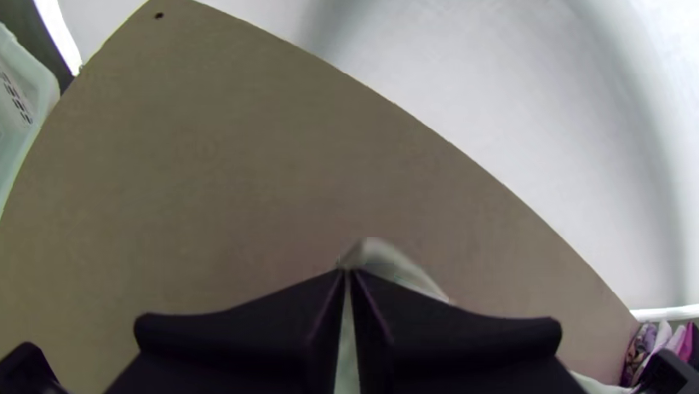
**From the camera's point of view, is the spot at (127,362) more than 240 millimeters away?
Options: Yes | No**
No

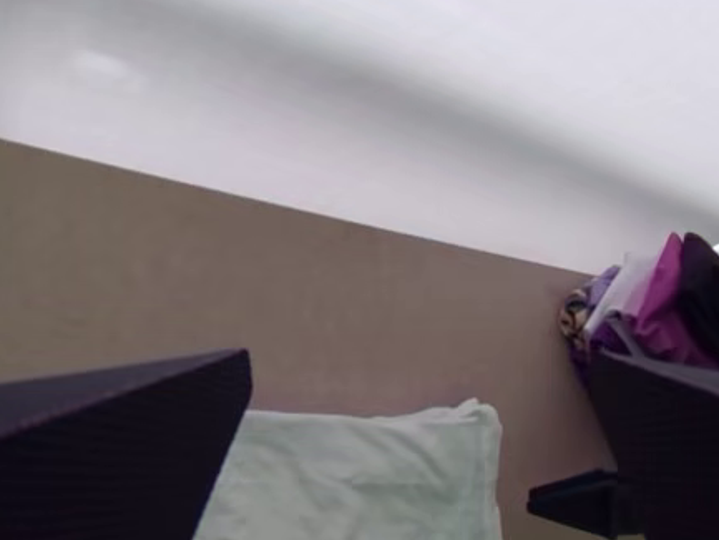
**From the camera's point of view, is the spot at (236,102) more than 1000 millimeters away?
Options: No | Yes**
No

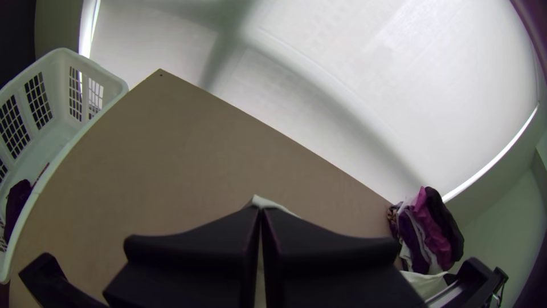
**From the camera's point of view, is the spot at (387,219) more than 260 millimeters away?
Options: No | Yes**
Yes

